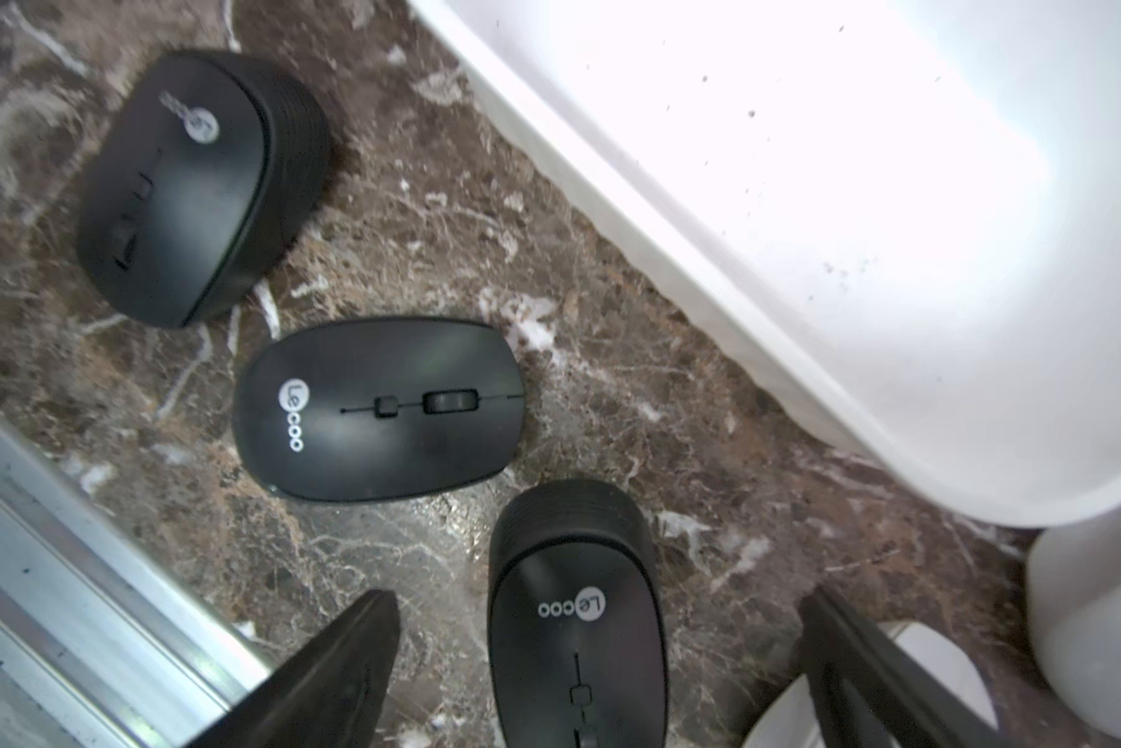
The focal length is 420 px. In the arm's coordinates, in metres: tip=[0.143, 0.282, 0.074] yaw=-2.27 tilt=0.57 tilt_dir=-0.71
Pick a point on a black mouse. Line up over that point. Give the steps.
Black mouse: pixel (209, 167)
Going straight down, the gripper lands at: (594, 569)
Error right in the picture ≈ -0.127 m
Error up in the picture ≈ 0.117 m
Picture right, in the arm's axes = (cos(yaw), sin(yaw)) = (cos(-2.27), sin(-2.27)) = (-0.644, -0.765)
Picture up, in the arm's axes = (-sin(yaw), cos(yaw)) = (0.765, -0.644)
Move = error right · picture right + error up · picture up = -0.127 · (-0.644, -0.765) + 0.117 · (0.765, -0.644) = (0.171, 0.022) m
Goal = tip + move = (0.143, 0.282) + (0.171, 0.022) = (0.314, 0.304) m
Distance to move = √(0.171² + 0.022²) = 0.172 m
Lined up already (within 0.02 m)? 0.172 ≥ 0.02, so no
